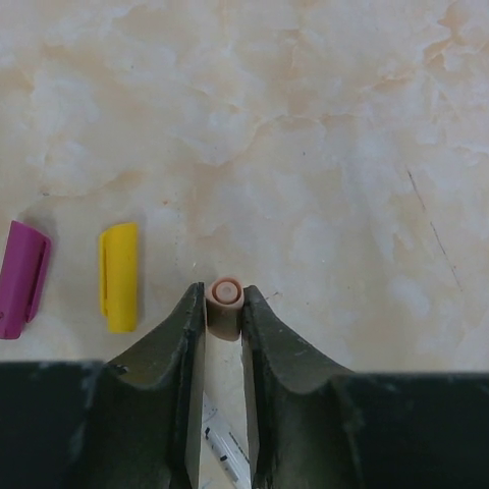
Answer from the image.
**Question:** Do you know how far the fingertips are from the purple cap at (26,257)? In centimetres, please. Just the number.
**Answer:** 7.4

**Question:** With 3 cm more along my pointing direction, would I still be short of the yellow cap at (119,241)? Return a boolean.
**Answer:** False

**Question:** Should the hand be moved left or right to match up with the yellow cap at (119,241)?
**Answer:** left

